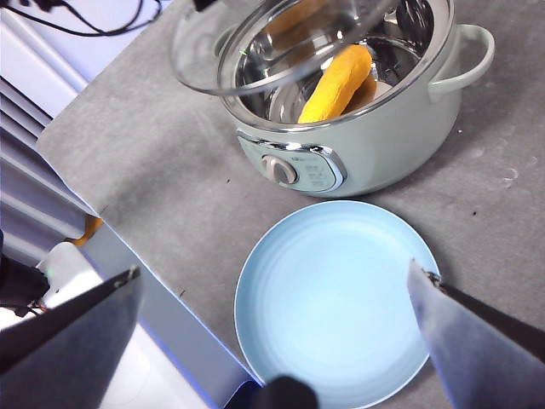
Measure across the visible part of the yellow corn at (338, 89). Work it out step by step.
Real size ~ 4.1 cm
Edges: (321, 77), (351, 98)
Apparent size = sqrt((351 - 321)**2 + (98 - 77)**2) = 37 px
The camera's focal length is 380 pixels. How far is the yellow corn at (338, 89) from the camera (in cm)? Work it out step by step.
Distance = focal length * real size / apparent size = 380 * 4.1 / 37 = 42.1 cm
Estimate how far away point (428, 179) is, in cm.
41.4
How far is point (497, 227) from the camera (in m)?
0.363
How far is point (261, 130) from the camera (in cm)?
35.7
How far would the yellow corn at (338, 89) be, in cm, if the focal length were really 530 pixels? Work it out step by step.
Distance = focal length * real size / apparent size = 530 * 4.1 / 37 = 58.7 cm
